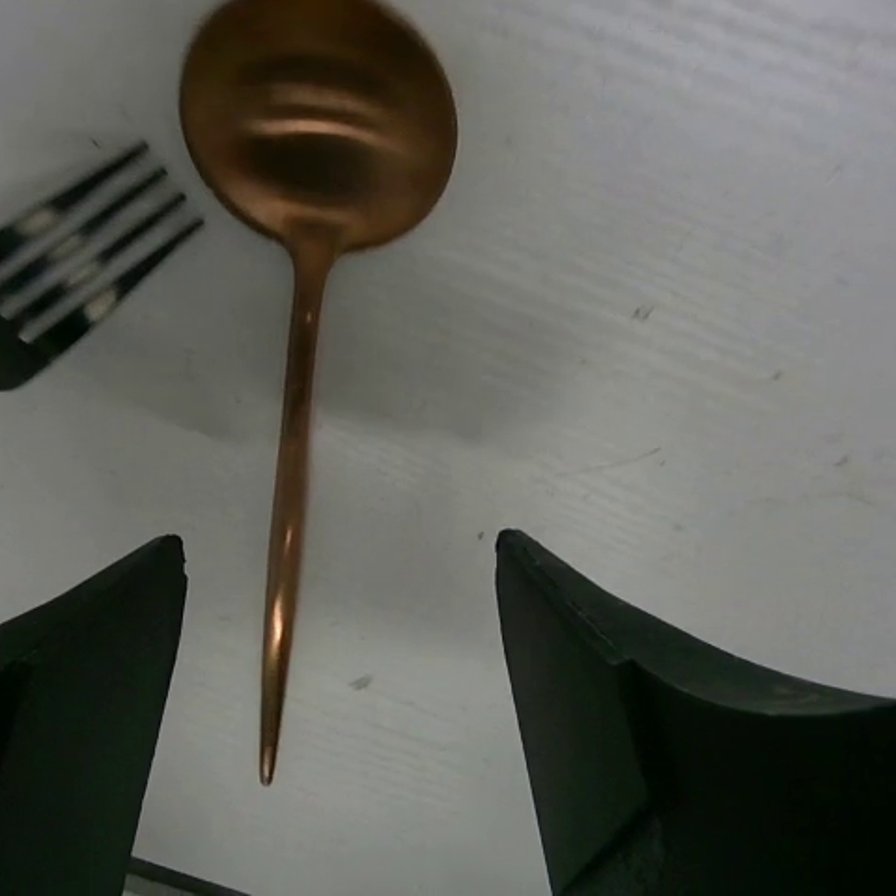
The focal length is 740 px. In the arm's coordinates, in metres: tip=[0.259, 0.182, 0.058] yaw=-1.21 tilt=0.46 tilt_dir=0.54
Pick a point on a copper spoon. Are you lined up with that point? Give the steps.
Copper spoon: pixel (318, 116)
Spot straight below the gripper: (356, 476)
Offset right in the image ≈ -0.003 m
Offset up in the image ≈ 0.079 m
Image right, in the arm's axes = (cos(yaw), sin(yaw)) = (cos(-1.21), sin(-1.21)) = (0.353, -0.936)
Image up, in the arm's axes = (-sin(yaw), cos(yaw)) = (0.936, 0.353)
Move = offset right · image right + offset up · image up = -0.003 · (0.353, -0.936) + 0.079 · (0.936, 0.353) = (0.073, 0.031) m
New position = tip + move = (0.259, 0.182) + (0.073, 0.031) = (0.332, 0.213) m
Length of the move = √(0.073² + 0.031²) = 0.079 m
Lined up (within 0.02 m)? 0.079 ≥ 0.02, so no
